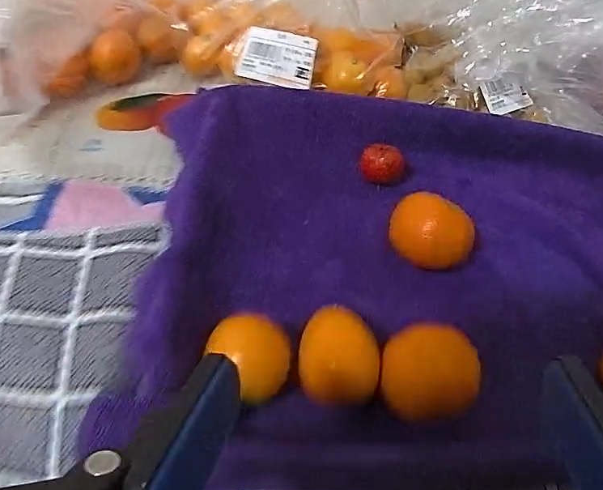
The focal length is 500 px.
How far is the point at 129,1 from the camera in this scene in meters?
0.335

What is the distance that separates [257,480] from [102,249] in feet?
0.457

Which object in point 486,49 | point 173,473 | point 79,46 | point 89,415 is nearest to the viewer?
point 173,473

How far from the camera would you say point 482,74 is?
0.305 metres

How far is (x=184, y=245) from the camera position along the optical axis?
0.204 m

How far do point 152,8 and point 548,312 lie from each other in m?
0.341

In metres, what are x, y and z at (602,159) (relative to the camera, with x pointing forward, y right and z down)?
(0.286, 0.199, -0.057)

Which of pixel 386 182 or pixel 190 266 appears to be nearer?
pixel 190 266

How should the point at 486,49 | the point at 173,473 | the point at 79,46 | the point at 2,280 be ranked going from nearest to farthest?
the point at 173,473, the point at 2,280, the point at 79,46, the point at 486,49

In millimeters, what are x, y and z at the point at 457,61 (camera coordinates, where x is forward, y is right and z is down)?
(309, 103, -125)

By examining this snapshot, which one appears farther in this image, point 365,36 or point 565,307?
point 365,36

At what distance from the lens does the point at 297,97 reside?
27.5 cm

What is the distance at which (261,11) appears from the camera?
314 mm

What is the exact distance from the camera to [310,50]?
0.308m

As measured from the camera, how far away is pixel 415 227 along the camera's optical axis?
233 millimetres

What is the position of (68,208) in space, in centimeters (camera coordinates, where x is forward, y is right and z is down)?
(25.4, -13.0, -1.9)

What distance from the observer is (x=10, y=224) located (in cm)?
24.3

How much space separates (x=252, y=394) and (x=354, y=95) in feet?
0.587

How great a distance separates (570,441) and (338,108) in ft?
0.752

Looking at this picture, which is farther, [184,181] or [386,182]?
[386,182]

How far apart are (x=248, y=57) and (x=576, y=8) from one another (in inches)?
8.88

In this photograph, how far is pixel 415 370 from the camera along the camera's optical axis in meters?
0.180

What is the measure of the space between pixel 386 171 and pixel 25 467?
23.1 cm
